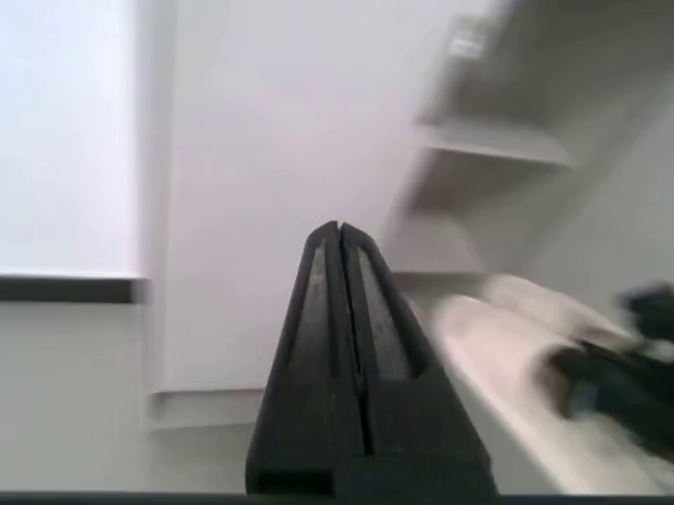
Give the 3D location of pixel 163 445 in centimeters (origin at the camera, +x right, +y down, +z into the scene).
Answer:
(-28.9, 32.1, 72.5)

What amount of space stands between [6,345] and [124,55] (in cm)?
56.1

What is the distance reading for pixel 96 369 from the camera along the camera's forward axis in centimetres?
77.6

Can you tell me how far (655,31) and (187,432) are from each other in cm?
91.3

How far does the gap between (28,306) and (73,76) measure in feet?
1.522

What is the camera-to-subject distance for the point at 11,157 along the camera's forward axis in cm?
62.7

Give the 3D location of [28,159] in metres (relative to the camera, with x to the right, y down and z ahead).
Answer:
(-0.456, -0.139, 0.631)

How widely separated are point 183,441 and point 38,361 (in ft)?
0.979

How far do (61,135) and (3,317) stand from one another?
39.9 cm

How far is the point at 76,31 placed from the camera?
1.821 ft

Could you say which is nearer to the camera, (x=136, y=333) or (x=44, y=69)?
(x=44, y=69)

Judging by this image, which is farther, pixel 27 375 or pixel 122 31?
pixel 27 375

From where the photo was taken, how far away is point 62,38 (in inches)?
21.92

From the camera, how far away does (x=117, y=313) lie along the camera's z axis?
85.0cm

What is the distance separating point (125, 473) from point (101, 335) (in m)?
0.261

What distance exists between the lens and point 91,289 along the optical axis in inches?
30.39

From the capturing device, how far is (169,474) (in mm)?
696

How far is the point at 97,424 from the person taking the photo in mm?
716

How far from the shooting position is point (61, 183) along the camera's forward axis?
65.5 centimetres

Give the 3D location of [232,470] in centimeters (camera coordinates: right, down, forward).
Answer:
(-17.3, 35.9, 72.8)
